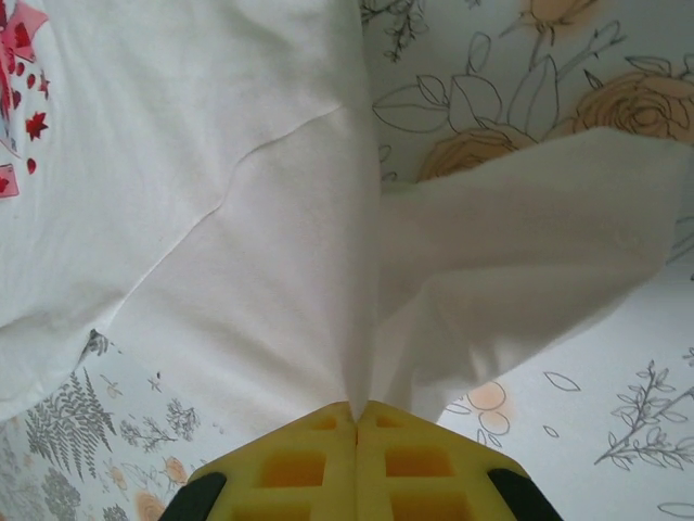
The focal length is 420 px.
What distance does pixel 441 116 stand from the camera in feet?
0.42

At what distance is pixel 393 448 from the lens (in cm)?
7.1

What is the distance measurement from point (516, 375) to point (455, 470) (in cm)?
7.8

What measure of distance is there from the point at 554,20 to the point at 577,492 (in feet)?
0.45

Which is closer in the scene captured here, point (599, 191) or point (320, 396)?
point (599, 191)

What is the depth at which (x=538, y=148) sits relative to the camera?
114 millimetres

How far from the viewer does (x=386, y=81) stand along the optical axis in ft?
0.44

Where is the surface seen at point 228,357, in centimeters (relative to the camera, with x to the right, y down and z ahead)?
(-5.4, 4.3, 18.8)

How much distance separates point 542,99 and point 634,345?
7.1 centimetres

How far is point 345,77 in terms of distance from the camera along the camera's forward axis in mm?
136

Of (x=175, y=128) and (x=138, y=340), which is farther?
(x=138, y=340)

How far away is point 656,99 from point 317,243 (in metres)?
0.10

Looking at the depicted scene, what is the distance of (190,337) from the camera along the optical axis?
0.646 feet

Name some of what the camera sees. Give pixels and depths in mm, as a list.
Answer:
- fabric (326, 262): 151 mm

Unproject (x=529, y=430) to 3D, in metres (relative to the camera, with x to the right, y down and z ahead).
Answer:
(0.057, 0.054, 0.134)

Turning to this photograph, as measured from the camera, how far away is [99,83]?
0.651 feet

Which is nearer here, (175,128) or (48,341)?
(175,128)

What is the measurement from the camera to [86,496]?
0.32 m
